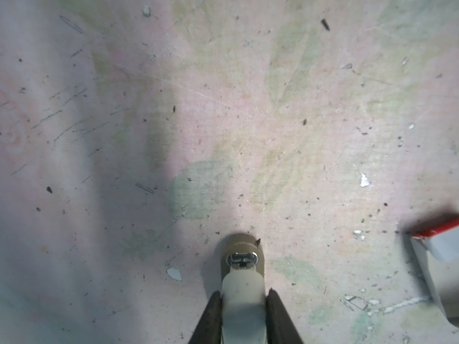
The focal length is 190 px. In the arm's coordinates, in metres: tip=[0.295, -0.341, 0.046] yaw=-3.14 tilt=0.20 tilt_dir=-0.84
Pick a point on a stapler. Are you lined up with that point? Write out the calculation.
Stapler: at (243, 315)
Going straight down, the gripper lands at: (241, 299)
Gap right in the image ≈ 0.003 m
Gap up in the image ≈ 0.003 m
Image right, in the arm's axes = (cos(yaw), sin(yaw)) = (cos(-3.14), sin(-3.14)) = (-1.000, -0.002)
Image up, in the arm's axes = (-sin(yaw), cos(yaw)) = (0.002, -1.000)
Move = gap right · image right + gap up · image up = 0.003 · (-1.000, -0.002) + 0.003 · (0.002, -1.000) = (-0.003, -0.003) m
Target = tip + move = (0.295, -0.341) + (-0.003, -0.003) = (0.292, -0.344) m
Length of the move = √((-0.003)² + (-0.003)²) = 0.004 m
Lined up (within 0.02 m)? 0.004 < 0.02, so yes
